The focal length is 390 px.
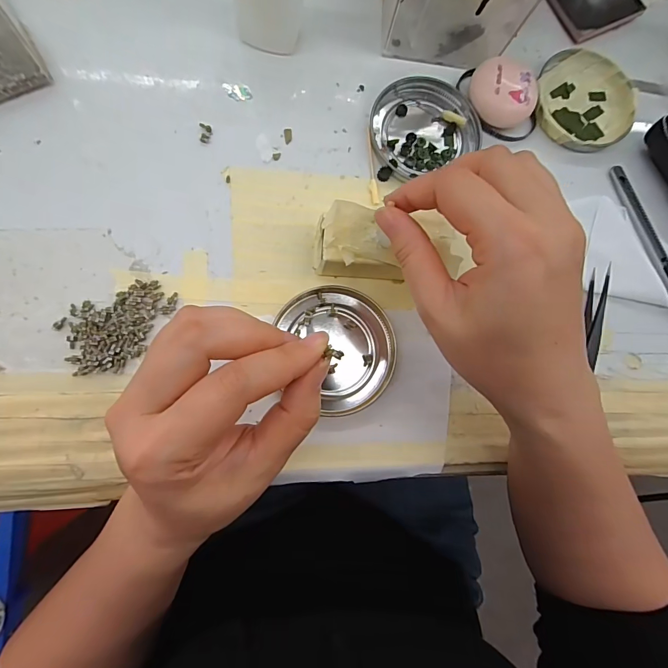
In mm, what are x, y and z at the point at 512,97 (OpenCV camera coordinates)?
(122, -162, 266)

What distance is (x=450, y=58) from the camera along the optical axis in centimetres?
29.2

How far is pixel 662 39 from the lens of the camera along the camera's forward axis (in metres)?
0.329

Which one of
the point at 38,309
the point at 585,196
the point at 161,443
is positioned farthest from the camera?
the point at 585,196

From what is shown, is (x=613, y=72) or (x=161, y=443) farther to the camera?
(x=613, y=72)

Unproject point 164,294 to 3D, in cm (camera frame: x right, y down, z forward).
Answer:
(-10.5, -2.5, 24.1)

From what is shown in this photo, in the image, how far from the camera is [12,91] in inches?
9.43

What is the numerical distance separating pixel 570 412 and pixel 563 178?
200mm

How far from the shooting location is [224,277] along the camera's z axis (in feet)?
0.814

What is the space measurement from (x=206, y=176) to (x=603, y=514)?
30.9 centimetres

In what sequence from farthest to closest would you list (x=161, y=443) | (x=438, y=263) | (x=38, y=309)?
1. (x=38, y=309)
2. (x=438, y=263)
3. (x=161, y=443)

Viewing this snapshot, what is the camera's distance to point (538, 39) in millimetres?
300

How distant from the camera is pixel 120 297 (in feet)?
0.768

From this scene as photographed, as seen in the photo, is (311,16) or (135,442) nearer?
(135,442)

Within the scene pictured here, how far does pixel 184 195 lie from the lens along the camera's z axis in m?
0.251

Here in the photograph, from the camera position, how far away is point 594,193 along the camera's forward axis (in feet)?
0.950

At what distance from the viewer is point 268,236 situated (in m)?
0.255

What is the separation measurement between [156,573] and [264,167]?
0.247m

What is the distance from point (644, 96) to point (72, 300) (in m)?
0.458

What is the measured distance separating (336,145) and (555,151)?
167 millimetres

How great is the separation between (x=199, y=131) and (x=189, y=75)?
0.043m

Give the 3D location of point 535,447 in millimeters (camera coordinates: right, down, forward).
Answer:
(97, 55, 188)
